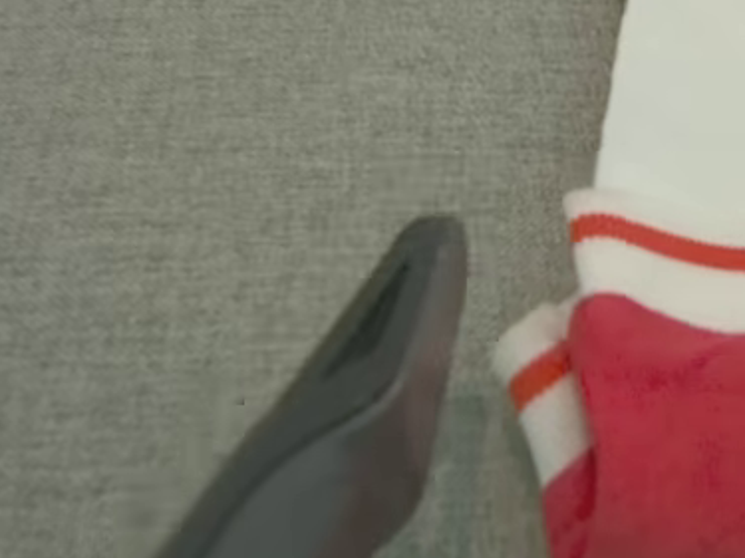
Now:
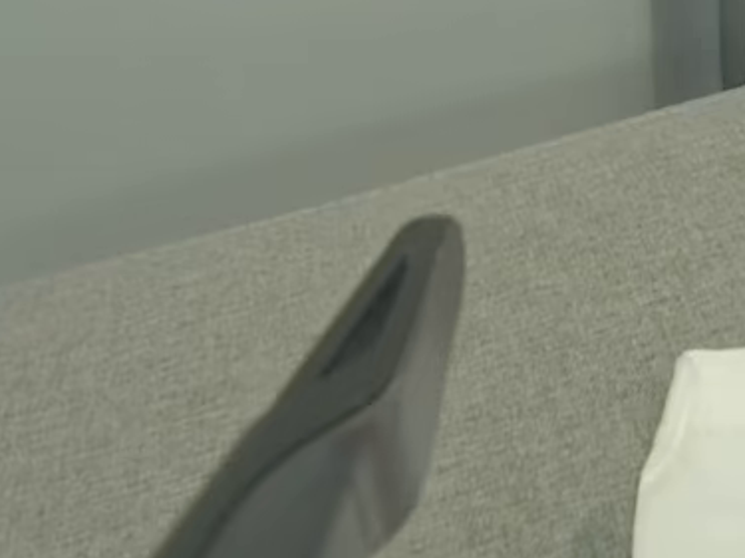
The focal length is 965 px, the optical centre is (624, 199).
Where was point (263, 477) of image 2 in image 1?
on the gripper
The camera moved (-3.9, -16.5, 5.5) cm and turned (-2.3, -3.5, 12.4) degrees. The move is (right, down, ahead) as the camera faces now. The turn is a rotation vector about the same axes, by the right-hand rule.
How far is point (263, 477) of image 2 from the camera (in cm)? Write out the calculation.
In image 1: it moves with the camera, so can't triangulate
Estimated depth ≈ 7.3 cm
